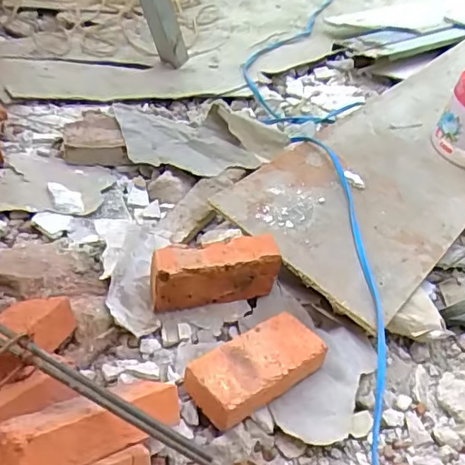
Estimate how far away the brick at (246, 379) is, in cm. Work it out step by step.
Edges: (198, 408), (313, 331)
Actual size ~ 16.1 cm
Size in pixels = sqrt((313 - 198)**2 + (408 - 331)**2) = 138 px
Focal length ~ 540 px
Depth = focal length * actual size / size in pixels = 540 * 16.1 / 138 = 63.0 cm
